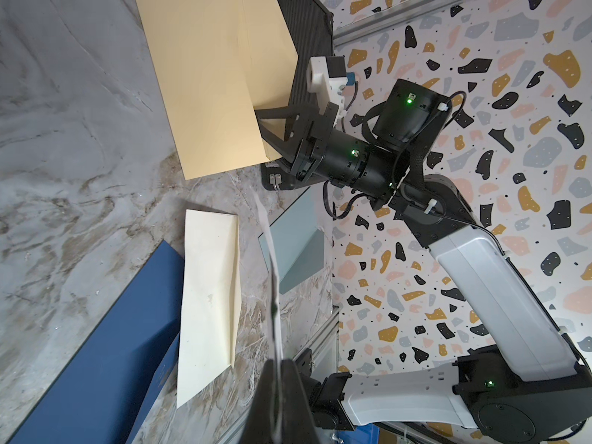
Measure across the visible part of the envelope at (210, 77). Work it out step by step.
Real span ≈ 16.3 cm
Endpoints: (161, 91), (297, 55)
Span in the image = √((297 - 161)² + (91 - 55)²) = 141 px
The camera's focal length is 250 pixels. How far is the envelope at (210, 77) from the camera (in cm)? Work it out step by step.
Depth = focal length × real span / span in the image = 250 × 16.3 / 141 = 28.9 cm
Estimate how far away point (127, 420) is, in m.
0.26
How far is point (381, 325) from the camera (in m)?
0.73
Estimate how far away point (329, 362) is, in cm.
74.4
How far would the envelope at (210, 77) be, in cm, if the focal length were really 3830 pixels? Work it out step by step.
Depth = focal length × real span / span in the image = 3830 × 16.3 / 141 = 442.8 cm
